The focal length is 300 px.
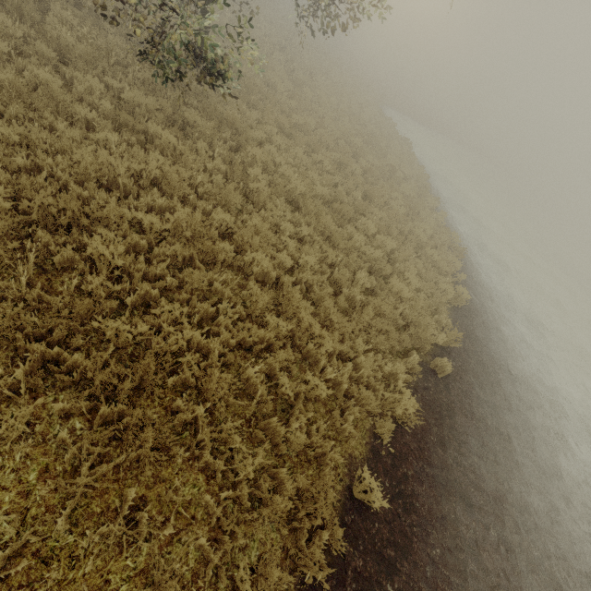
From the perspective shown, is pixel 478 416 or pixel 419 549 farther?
pixel 478 416

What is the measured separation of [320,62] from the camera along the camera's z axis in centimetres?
2436

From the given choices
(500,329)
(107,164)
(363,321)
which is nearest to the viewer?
(107,164)

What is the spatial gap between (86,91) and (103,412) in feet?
23.4

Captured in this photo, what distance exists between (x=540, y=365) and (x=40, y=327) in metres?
15.0

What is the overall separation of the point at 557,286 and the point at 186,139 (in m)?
27.1

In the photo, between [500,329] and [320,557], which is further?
[500,329]

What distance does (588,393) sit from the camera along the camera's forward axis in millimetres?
12320

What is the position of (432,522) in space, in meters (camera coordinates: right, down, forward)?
(2.28, 3.77, 4.92)

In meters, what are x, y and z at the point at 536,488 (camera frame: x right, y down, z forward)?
(5.56, 4.45, 6.84)

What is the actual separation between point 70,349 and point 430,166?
2810 cm

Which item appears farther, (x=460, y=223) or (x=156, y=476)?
(x=460, y=223)

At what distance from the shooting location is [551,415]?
30.9 feet

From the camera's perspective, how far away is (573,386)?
11930mm

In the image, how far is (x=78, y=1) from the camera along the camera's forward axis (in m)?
8.95

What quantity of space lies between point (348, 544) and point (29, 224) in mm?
6503

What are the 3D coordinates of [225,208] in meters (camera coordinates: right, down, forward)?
(-1.63, -2.03, 6.89)

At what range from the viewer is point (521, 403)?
883 cm

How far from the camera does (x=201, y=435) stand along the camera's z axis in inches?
143

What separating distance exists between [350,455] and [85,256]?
520 centimetres

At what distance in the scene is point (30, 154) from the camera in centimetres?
501

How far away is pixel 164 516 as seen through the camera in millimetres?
3254

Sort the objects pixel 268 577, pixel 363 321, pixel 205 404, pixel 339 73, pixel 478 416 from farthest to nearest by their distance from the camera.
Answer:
pixel 339 73
pixel 478 416
pixel 363 321
pixel 205 404
pixel 268 577
